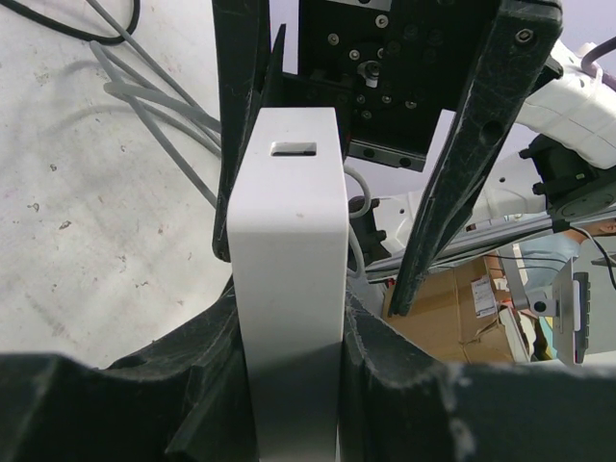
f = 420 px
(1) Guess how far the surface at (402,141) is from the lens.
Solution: 8.3 inches
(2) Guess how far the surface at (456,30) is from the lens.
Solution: 6.4 inches
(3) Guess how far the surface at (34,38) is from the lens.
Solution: 12.9 inches
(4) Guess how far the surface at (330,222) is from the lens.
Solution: 2.9 inches
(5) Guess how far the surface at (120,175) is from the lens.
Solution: 14.5 inches
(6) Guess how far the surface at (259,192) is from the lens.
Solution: 3.1 inches
